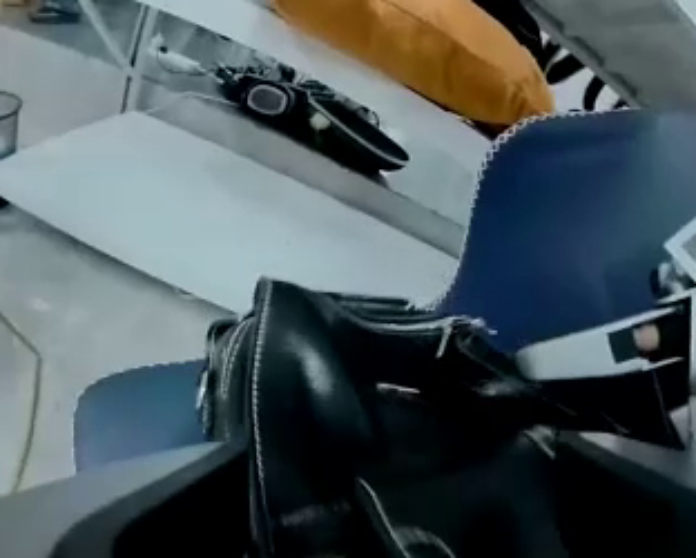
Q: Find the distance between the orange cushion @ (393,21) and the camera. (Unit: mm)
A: 308
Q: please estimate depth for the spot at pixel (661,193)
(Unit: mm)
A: 239
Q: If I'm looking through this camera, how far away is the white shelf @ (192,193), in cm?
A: 90.3
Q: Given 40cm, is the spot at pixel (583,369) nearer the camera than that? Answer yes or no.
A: yes
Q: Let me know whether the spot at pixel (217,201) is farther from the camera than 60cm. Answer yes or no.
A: yes
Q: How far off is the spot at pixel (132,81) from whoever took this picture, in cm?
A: 100.9
